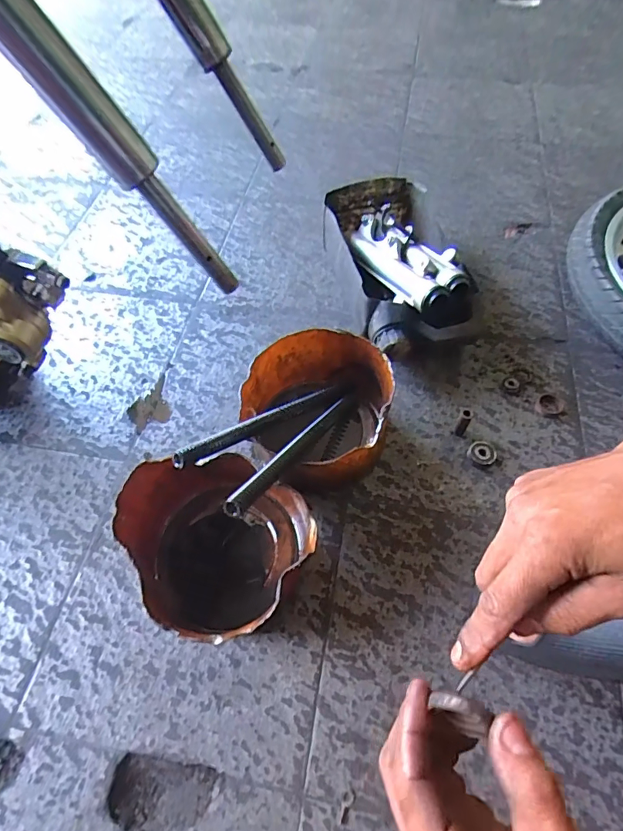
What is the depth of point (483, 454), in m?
0.606
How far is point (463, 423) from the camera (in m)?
0.606
